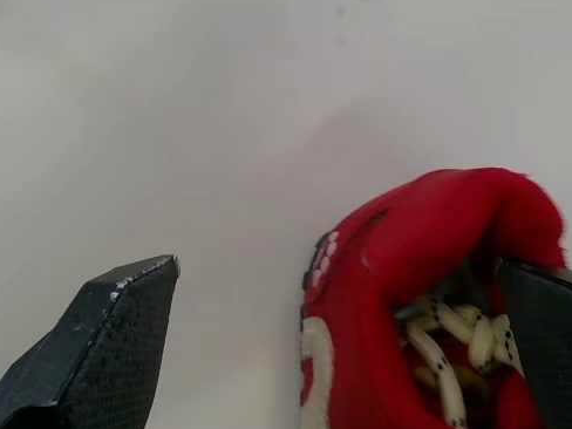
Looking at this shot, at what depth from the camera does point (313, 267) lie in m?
0.128

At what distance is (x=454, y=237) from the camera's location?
9.1cm

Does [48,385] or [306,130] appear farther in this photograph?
[306,130]

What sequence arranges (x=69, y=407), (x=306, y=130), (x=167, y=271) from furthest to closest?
(x=306, y=130)
(x=167, y=271)
(x=69, y=407)

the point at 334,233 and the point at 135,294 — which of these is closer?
the point at 135,294

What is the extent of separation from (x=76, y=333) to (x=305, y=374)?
0.067 meters

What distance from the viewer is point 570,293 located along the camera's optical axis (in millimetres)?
73

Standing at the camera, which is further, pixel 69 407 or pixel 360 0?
pixel 360 0

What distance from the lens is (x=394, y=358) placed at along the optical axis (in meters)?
0.091

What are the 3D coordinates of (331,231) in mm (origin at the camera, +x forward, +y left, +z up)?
(131, -13, -5)

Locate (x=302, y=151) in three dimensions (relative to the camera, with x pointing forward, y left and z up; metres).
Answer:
(0.148, -0.006, 0.020)

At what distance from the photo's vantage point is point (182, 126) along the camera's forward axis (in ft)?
0.473

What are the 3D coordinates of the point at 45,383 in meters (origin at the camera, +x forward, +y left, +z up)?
(0.058, 0.030, -0.021)

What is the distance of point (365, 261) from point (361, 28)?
0.097 metres

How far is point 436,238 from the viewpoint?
91 mm

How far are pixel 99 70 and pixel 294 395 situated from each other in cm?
11.4

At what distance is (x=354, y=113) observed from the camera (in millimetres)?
153

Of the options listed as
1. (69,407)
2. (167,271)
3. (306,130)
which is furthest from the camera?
(306,130)

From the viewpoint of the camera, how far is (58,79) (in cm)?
14.4

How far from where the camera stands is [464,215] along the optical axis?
0.091m

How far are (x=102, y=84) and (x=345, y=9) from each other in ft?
0.278

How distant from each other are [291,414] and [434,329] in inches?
1.79
